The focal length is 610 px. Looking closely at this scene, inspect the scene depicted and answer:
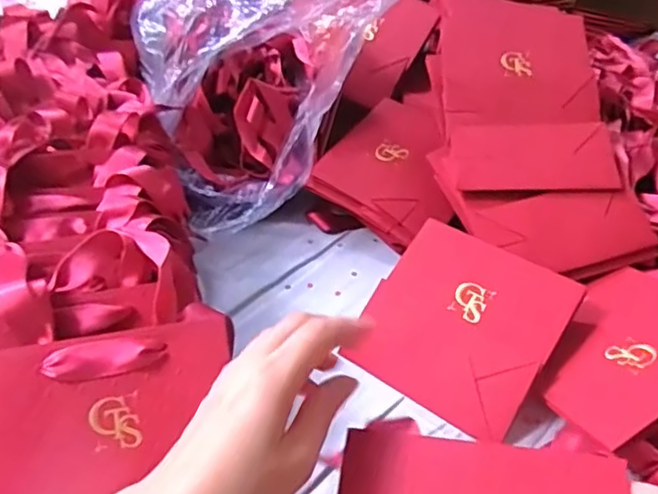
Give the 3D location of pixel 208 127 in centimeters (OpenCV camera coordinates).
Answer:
(-12.0, -12.0, 61.4)

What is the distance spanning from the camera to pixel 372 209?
57.4cm

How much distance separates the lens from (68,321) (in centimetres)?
38.1

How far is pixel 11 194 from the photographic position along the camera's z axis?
17.88 inches

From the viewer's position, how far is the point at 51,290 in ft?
1.24

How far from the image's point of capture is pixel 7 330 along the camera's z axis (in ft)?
1.21

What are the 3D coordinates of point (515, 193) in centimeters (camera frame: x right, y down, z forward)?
(16.3, -4.7, 52.6)

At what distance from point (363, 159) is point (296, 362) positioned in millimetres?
356

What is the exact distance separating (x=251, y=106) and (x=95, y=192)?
190 mm

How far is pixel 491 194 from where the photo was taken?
1.735ft

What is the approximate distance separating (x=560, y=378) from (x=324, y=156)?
0.31 m

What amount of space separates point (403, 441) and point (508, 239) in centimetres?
24.7

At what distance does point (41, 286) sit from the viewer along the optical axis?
0.37 metres

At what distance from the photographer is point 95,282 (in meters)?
0.40

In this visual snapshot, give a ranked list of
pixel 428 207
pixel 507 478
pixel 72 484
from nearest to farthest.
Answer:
pixel 507 478, pixel 72 484, pixel 428 207

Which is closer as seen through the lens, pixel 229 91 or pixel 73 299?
pixel 73 299

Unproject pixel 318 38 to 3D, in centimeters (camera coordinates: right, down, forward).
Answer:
(-1.1, -21.8, 63.8)

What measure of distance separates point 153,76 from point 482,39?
0.33 metres

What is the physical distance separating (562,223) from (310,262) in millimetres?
228

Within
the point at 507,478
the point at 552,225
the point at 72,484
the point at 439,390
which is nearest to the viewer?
the point at 507,478

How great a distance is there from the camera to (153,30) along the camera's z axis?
2.004 feet

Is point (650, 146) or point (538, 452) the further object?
point (650, 146)

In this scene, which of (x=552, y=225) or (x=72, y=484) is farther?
(x=552, y=225)
